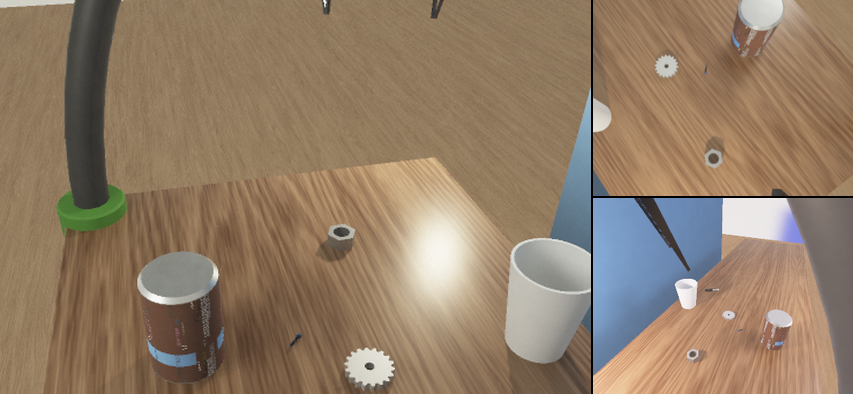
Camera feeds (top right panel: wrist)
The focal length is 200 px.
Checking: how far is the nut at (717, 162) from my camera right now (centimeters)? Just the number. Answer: 36.8
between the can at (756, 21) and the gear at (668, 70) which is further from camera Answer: gear
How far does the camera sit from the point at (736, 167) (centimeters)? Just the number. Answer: 38.5
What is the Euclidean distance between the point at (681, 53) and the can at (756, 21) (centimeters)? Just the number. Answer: 17.2
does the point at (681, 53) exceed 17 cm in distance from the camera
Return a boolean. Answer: true
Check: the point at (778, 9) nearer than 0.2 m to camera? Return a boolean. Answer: false
